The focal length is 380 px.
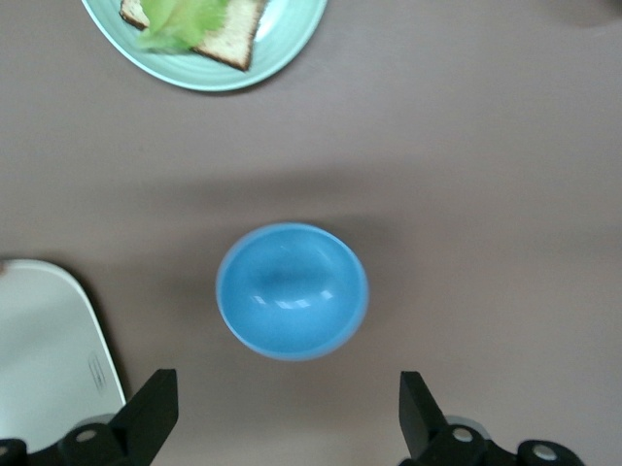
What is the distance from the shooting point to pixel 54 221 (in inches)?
14.29

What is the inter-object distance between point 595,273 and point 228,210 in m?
0.402

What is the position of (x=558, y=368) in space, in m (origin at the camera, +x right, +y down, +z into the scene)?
(0.295, 0.158, 0.450)

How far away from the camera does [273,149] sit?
1.159ft

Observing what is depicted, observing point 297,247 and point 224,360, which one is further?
point 224,360

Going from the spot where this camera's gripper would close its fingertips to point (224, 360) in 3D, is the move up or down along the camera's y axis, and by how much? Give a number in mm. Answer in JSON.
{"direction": "down", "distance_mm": 76}

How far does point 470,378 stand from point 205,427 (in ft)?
1.061

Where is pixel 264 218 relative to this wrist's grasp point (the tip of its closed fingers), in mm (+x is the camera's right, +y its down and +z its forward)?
(-38, -80, 209)

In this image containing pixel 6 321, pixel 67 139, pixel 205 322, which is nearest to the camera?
pixel 6 321

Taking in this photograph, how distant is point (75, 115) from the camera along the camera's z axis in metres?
0.334

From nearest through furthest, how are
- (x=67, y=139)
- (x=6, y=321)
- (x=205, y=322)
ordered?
1. (x=6, y=321)
2. (x=67, y=139)
3. (x=205, y=322)

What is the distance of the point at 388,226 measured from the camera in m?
0.383

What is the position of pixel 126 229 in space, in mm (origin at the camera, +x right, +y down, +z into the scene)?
(-184, -8, 369)

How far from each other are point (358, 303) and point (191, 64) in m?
0.258

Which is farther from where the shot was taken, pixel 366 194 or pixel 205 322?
pixel 205 322

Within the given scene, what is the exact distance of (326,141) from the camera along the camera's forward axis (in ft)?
1.159

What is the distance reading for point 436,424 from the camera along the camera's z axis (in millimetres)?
113

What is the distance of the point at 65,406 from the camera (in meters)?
0.317

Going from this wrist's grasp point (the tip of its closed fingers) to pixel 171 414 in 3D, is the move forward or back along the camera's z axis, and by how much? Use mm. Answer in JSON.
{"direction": "back", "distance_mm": 20}

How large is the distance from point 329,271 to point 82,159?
0.839 ft

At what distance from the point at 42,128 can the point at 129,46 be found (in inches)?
4.53

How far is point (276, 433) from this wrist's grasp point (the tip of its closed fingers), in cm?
34.5

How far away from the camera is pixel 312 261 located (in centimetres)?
37.2

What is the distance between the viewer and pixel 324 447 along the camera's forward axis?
469mm

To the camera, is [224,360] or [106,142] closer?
[106,142]

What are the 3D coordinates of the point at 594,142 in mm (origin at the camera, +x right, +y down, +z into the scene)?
(276, -94, 367)

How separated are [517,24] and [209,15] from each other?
0.266 metres
